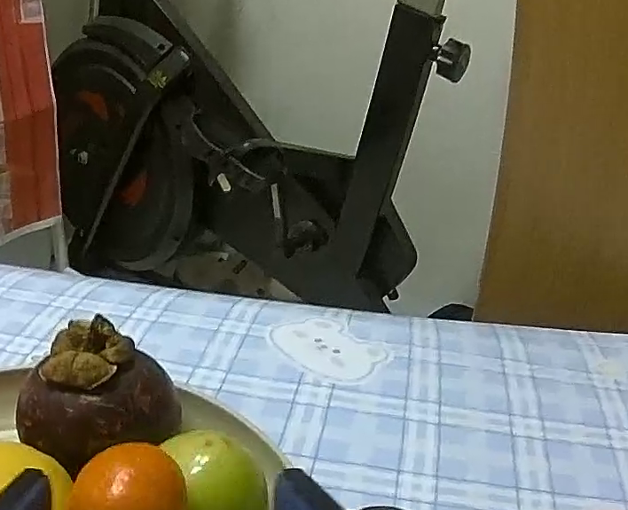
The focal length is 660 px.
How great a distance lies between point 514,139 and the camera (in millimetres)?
454

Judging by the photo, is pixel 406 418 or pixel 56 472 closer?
pixel 56 472

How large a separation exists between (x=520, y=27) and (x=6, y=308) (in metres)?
0.38

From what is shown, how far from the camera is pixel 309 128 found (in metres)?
1.29

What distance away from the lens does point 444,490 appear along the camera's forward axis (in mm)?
248

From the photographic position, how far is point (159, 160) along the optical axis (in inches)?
44.63

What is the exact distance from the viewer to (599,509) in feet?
0.79

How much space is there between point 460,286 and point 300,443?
3.193 feet

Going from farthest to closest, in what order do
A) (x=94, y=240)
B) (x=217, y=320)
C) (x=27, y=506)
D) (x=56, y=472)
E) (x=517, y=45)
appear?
(x=94, y=240) → (x=517, y=45) → (x=217, y=320) → (x=56, y=472) → (x=27, y=506)

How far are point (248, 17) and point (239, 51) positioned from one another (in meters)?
0.08

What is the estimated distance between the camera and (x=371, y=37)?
1152mm

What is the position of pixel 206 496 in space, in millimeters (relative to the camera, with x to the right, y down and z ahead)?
(-29, 69, 178)

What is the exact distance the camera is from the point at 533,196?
45.7cm

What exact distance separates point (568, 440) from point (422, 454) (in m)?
0.07

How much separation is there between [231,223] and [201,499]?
96.7 centimetres

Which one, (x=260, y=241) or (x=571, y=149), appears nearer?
(x=571, y=149)

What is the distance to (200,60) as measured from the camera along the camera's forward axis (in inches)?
40.71

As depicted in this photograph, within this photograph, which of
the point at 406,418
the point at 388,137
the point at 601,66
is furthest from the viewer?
the point at 388,137

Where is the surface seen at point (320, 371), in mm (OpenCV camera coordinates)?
(4, 56, 318)

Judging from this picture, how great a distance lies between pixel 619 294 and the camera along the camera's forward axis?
435mm

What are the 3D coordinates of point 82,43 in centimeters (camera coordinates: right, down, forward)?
(-42.1, -41.4, 116.4)

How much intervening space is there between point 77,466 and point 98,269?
118.1 cm

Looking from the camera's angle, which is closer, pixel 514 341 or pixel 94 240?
pixel 514 341
